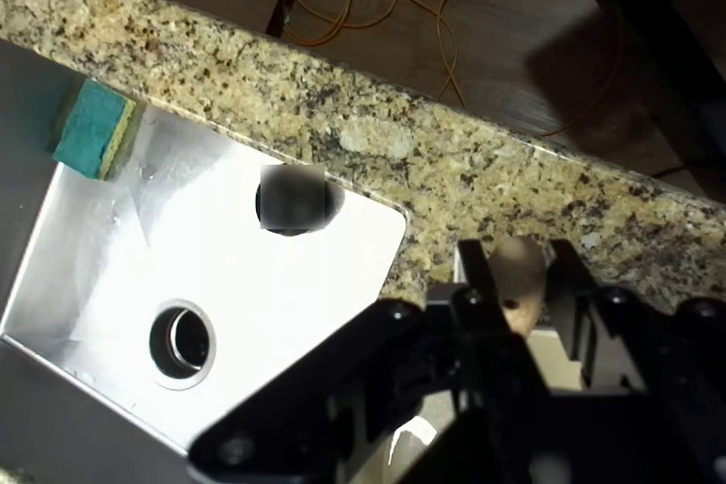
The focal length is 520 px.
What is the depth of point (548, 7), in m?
1.239
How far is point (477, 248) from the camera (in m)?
0.158
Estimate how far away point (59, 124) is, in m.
0.678
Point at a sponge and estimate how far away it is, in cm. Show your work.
Location: (97, 121)
Edges: (67, 118), (122, 143)
Size in pixels = √((122 - 67)² + (143 - 118)²) = 60 px
Actual size ≈ 7.8 cm
Depth = focal length · actual size / size in pixels = 520 · 7.8 / 60 = 67.6 cm
